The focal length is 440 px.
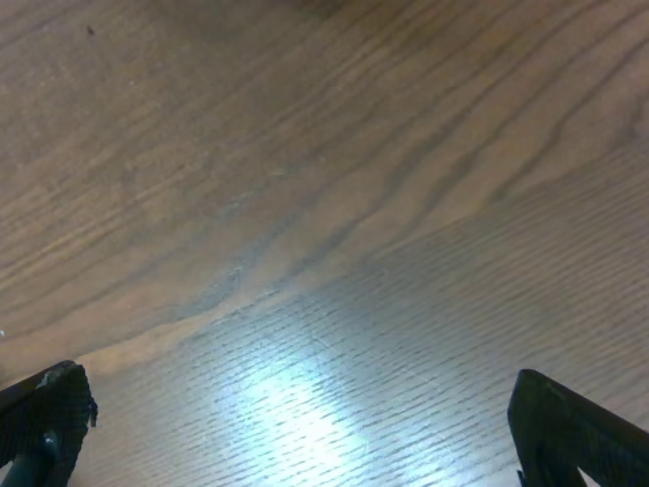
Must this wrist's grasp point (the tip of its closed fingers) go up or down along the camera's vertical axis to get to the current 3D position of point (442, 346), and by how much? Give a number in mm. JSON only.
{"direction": "down", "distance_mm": 24}

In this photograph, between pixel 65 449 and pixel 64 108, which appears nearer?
pixel 65 449

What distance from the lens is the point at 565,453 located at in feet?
0.264

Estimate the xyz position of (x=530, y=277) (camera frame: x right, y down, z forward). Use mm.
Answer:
(111, 19, 246)

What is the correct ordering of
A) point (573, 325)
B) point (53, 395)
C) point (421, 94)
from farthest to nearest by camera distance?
point (573, 325), point (421, 94), point (53, 395)

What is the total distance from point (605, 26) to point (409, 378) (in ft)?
0.679

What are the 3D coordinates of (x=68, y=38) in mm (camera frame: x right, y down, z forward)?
(-137, -110, 223)

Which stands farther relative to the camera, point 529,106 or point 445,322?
point 445,322

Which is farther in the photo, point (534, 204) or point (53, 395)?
point (534, 204)

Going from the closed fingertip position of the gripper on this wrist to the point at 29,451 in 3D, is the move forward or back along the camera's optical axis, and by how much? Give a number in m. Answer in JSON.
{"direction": "back", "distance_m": 0.021}

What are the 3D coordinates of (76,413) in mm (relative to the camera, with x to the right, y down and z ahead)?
(-53, 36, 90)

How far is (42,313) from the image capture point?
0.822 feet

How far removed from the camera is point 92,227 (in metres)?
0.241

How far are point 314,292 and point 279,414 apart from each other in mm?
79

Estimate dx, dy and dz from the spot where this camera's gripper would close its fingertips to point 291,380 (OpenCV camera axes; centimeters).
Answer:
(-1.3, 4.6, 16.3)

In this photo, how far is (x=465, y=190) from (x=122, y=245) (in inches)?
7.57

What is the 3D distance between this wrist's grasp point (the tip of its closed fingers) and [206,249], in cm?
16.3

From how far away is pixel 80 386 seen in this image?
0.093 meters

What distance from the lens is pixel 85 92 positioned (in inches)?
8.98

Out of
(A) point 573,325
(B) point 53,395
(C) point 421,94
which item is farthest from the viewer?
(A) point 573,325

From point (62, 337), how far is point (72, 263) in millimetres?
47

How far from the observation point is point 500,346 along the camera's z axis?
0.253m

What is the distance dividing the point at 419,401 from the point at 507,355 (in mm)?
56

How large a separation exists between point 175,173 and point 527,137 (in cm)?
18.7

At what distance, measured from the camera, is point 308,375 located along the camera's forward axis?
25.7cm

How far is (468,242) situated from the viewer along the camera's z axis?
242 millimetres

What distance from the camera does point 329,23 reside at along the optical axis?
0.222 m
